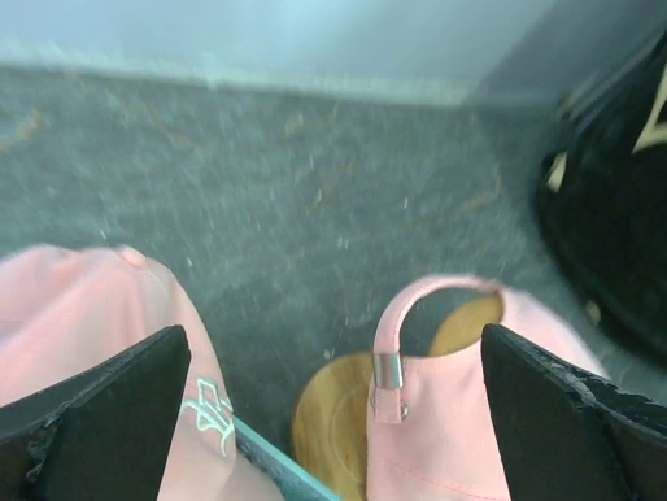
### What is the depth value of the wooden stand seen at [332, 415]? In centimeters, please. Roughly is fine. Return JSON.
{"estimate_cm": 44}

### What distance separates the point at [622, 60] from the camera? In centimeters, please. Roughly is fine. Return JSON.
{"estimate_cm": 77}

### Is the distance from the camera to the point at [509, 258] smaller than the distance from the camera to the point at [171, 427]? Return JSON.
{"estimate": false}

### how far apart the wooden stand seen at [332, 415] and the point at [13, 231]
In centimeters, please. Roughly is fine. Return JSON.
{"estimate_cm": 32}

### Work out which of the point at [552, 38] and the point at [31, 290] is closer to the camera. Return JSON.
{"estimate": "point at [31, 290]"}

